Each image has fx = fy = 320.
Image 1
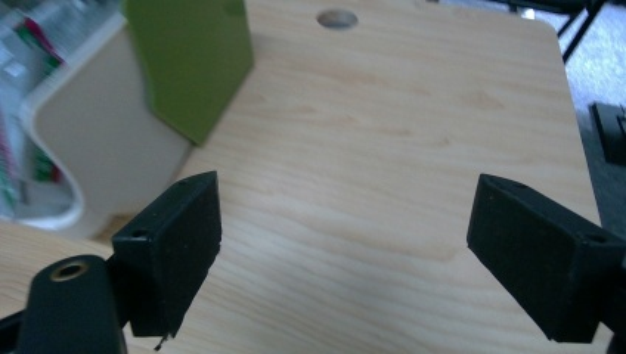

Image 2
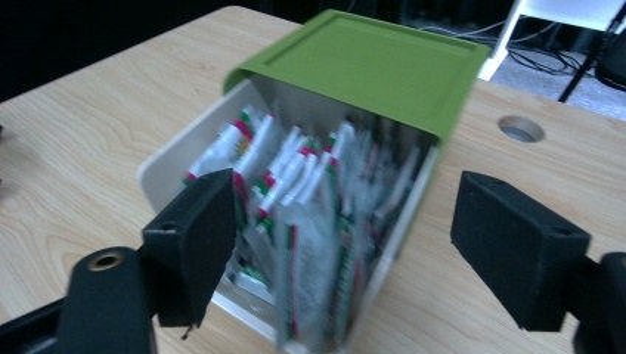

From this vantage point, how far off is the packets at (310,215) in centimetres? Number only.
16.4
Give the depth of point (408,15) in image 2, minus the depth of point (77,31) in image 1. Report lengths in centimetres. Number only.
176.8
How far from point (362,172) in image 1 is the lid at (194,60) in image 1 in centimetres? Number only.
14.7
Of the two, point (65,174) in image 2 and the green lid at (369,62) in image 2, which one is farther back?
point (65,174) in image 2
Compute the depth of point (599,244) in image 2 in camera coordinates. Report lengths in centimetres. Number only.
26.7
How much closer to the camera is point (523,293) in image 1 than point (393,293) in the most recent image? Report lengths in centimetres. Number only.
16.5
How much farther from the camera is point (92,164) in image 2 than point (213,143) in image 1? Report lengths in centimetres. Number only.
6.7
